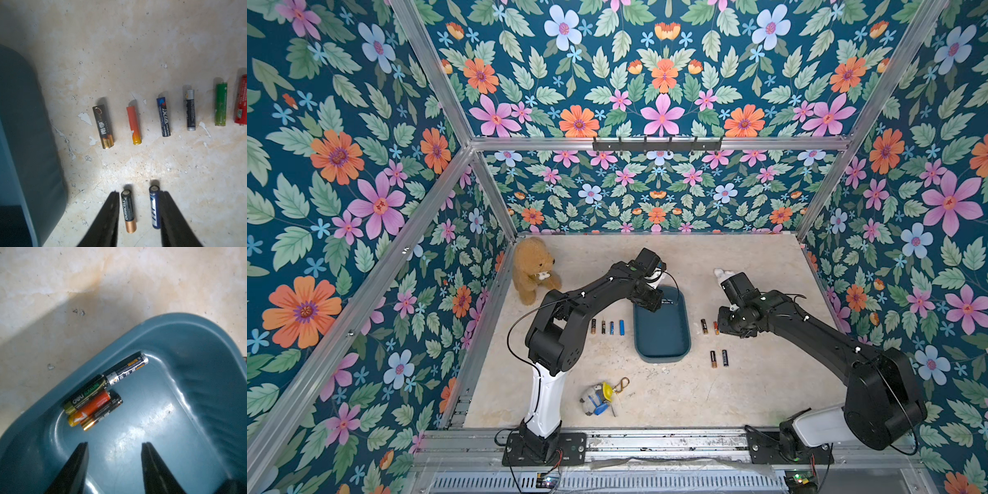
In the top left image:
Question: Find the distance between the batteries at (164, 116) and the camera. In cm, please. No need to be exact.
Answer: 15 cm

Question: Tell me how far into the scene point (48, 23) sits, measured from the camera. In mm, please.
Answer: 171 mm

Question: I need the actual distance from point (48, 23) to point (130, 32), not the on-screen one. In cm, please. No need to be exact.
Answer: 10 cm

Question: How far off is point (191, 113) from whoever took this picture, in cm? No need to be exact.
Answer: 15 cm

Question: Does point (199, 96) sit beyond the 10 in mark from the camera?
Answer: no

